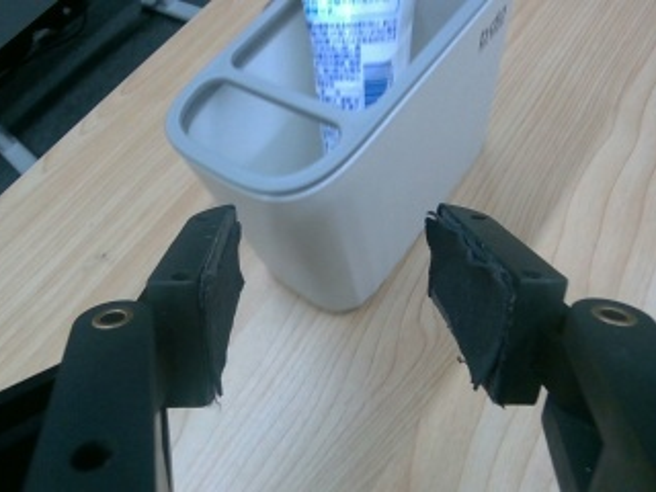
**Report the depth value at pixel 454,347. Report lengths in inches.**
Pixel 454,347 sits about 8.4 inches away.

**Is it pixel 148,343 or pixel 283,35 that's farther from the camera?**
It would be pixel 283,35.

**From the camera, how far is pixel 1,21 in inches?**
50.1 inches.

